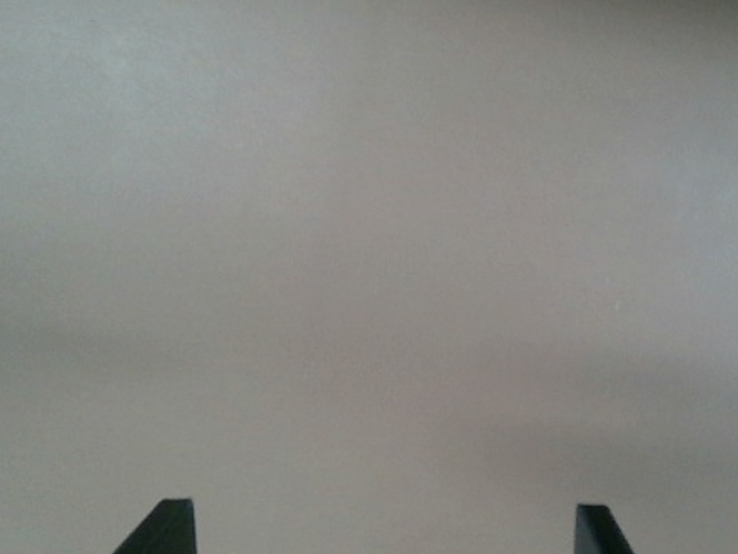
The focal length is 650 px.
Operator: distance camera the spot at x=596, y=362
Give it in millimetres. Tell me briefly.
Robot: The distance from the camera to the spot at x=596, y=362 is 546 millimetres.
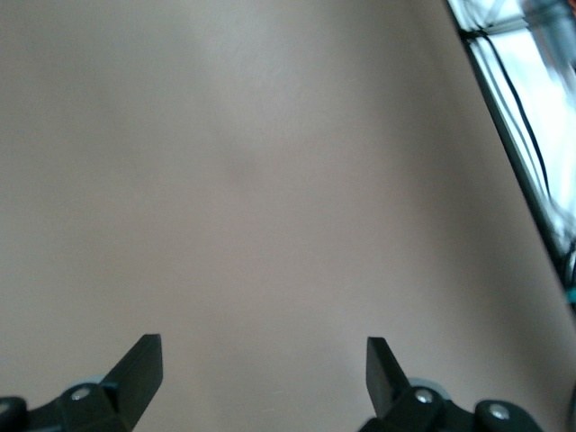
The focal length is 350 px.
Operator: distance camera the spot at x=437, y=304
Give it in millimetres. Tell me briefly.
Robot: The distance from the camera to the spot at x=437, y=304 is 378 millimetres.
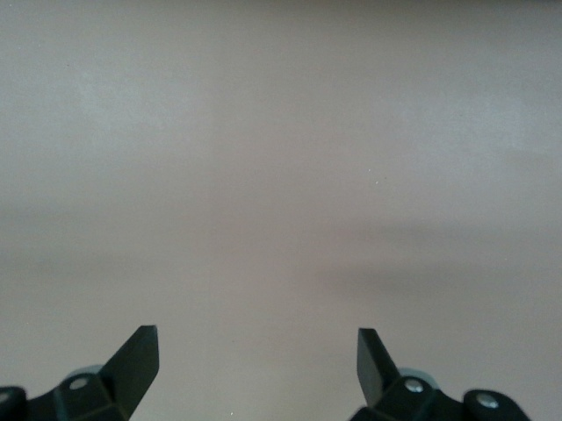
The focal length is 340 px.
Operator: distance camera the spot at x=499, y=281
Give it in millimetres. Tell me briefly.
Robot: The distance from the camera to the spot at x=499, y=281 is 564 millimetres.
